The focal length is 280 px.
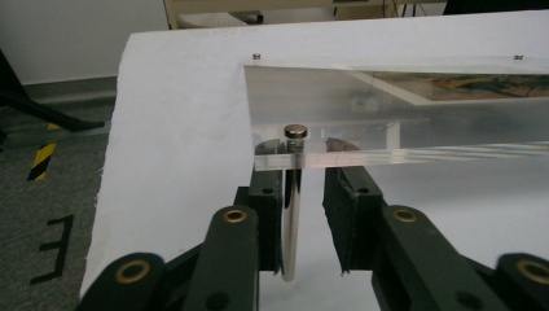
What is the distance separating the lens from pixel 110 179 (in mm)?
181

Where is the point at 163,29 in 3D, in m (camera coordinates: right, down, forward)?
(-0.489, -0.558, 1.232)

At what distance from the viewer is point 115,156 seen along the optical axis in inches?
7.73

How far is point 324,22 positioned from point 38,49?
48.60 inches

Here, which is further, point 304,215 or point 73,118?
point 73,118

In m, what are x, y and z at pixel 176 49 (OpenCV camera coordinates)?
(-0.112, -0.121, 0.321)

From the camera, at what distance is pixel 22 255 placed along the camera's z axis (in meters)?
0.766

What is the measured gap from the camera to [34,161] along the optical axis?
1.011m

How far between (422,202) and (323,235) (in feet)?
0.234

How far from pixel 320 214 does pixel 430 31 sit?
37.4cm

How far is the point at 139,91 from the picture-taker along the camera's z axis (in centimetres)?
25.6

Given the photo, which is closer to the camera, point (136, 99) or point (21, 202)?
point (136, 99)

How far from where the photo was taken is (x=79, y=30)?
43.60 inches

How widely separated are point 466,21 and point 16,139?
1.467 m

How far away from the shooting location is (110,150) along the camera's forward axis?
0.656 feet

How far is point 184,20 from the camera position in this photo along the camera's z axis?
1.723 metres

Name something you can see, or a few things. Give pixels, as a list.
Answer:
- long pin (291,214)

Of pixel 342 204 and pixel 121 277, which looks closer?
pixel 121 277
